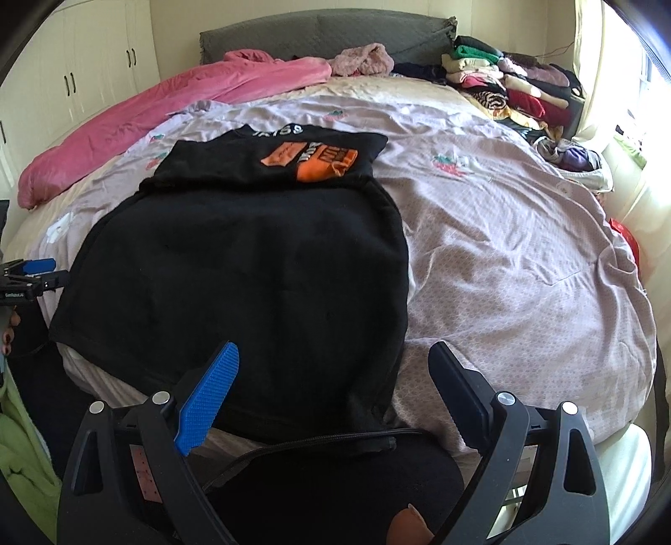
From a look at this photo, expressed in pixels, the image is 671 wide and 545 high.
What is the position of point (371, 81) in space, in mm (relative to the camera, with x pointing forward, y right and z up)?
(1100, 206, 1058)

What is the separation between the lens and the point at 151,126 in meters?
0.662

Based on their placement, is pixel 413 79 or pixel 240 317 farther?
pixel 413 79

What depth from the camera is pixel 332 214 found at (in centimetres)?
23.4

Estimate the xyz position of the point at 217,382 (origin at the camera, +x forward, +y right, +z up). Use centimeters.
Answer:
(8.8, -4.6, -4.3)

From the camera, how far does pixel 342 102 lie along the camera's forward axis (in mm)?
565

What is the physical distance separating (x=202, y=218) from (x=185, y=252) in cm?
4.5

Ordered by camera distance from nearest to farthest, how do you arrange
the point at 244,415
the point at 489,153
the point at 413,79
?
the point at 244,415
the point at 489,153
the point at 413,79

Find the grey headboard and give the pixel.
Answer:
[327,35]

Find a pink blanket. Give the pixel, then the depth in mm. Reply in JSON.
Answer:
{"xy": [167, 109], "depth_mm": 669}

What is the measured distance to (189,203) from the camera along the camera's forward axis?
0.269 metres

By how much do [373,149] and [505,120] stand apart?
149.4 centimetres

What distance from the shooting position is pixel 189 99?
2.292 feet

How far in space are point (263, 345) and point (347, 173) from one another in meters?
0.214

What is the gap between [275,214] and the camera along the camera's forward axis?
0.768 ft

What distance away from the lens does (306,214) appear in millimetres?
234

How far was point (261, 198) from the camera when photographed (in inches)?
10.48

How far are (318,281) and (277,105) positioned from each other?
0.621 meters

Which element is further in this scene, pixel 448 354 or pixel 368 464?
pixel 368 464
